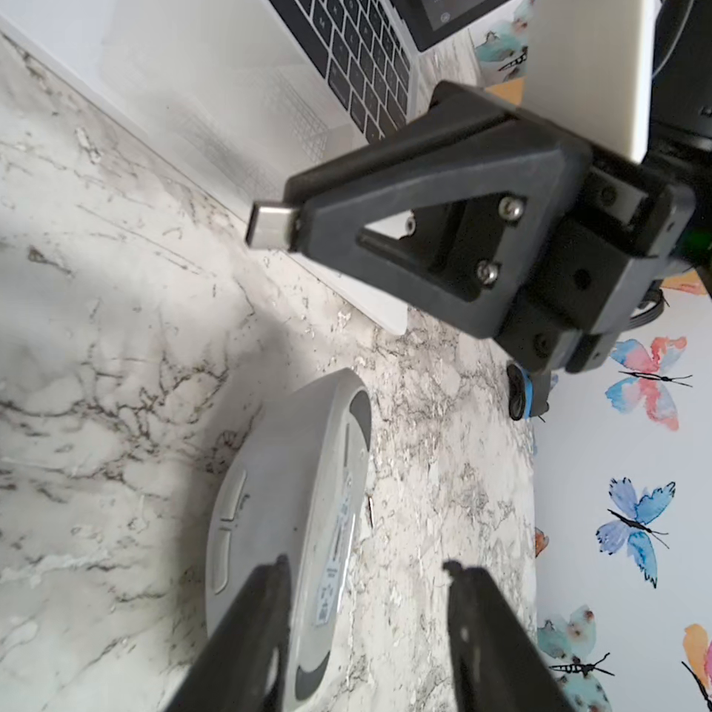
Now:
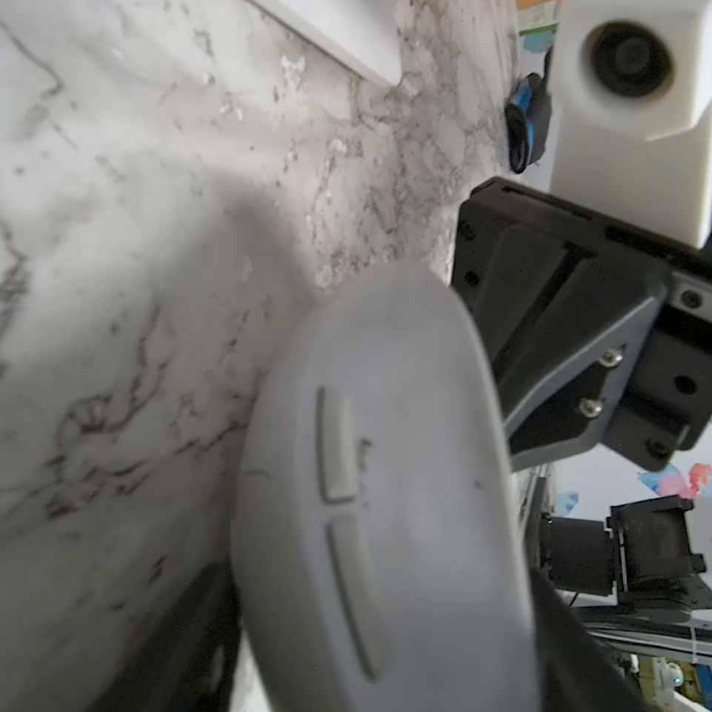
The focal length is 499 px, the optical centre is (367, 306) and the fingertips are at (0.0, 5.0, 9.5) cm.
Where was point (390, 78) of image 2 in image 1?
[398, 330]
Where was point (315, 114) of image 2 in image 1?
[350, 341]
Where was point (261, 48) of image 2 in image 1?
[330, 307]
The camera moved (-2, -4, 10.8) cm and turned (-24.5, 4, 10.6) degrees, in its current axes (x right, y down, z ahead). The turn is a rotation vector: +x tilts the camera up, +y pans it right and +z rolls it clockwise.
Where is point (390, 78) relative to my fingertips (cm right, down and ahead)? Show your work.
Same point in image 1: (398, 330)
Lens distortion: small
Corrected for the turn = (398, 330) rotated by (24.5, -4, -10.6) degrees = (347, 105)
Disparity in x = 347 - 390 = -43 px
Pixels from centre = 347 - 367 = -20 px
Depth = (focal length * move right - pixels from centre * move ahead) / disparity = (499 * (-2) - (-20) * 10.8) / (-43) = (-998 - (-216)) / (-43) = -782 / (-43) = 18.2 cm
Right of the camera ≈ 0.8 cm
Down from the camera ≈ -7.8 cm
Offset = (right, down, depth) - fingertips = (0.8, -7.8, 18.2) - (0.0, 5.0, 9.5) = (0.8, -12.8, 8.7) cm
If I closed now, would that point be between the fingertips? no
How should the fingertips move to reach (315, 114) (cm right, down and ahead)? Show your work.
Same point in image 1: (350, 341)
Lens distortion: small, but non-square pixels can throw off triangulation
Estimated depth ≈ 14.8 cm
Right of the camera ≈ -1.6 cm
Down from the camera ≈ -5.3 cm
Offset = (right, down, depth) - fingertips = (-1.6, -5.3, 14.8) - (0.0, 5.0, 9.5) = (-1.6, -10.3, 5.3) cm
If I closed now, would that point be between the fingertips? no
